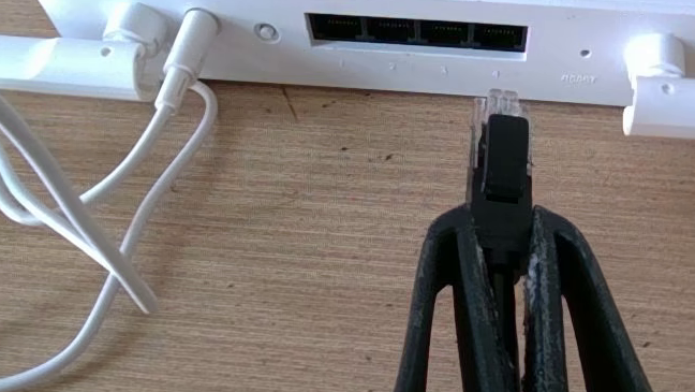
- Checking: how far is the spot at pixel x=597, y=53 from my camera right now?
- Roughly 17.1 cm.
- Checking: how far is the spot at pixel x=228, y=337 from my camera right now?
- Roughly 16.2 cm.
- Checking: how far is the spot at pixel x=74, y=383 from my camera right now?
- Roughly 16.0 cm.
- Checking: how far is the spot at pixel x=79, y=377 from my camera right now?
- Roughly 16.1 cm.
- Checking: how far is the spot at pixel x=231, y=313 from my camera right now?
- Roughly 16.5 cm.
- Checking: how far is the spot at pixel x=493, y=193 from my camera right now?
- Roughly 12.1 cm.
